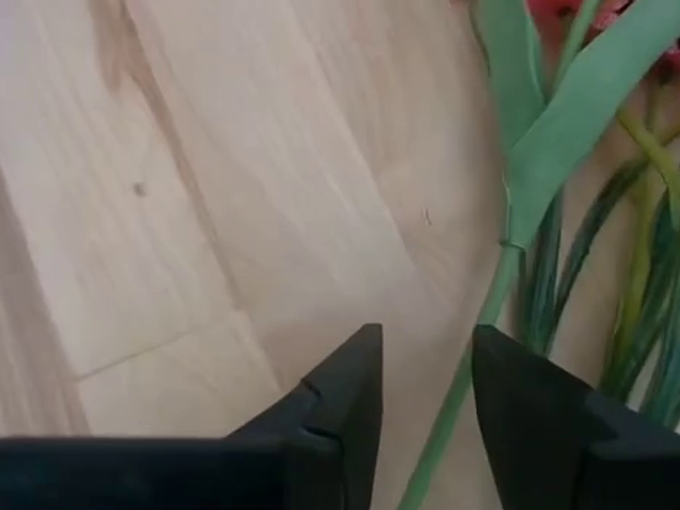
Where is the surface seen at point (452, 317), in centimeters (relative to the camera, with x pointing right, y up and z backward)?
(3.1, -1.7, -12.8)

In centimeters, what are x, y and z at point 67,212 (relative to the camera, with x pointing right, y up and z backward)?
(-7.4, 1.2, -13.6)

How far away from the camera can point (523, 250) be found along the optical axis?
0.115 metres

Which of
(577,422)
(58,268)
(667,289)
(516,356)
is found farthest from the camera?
(58,268)

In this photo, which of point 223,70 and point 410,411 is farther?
point 223,70

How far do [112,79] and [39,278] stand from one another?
0.060 m

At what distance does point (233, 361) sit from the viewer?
12.7 cm

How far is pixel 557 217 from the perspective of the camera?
0.414ft

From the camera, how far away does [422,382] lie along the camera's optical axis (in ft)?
0.408

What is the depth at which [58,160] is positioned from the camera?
0.456 ft

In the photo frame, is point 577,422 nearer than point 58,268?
Yes

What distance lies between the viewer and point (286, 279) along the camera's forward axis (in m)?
0.131

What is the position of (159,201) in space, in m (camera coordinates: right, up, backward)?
(-0.050, 0.015, -0.136)

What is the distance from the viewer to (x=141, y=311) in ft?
0.428

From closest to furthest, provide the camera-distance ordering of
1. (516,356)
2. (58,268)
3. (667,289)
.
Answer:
(516,356) → (667,289) → (58,268)

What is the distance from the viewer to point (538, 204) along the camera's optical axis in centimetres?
11.2

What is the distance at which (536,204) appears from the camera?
0.366 feet

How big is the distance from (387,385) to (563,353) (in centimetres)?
5.0

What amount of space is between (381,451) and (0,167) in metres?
0.130

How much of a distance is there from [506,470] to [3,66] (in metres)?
0.170

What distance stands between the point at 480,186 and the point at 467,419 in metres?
0.066

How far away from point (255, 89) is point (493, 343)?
3.98 inches
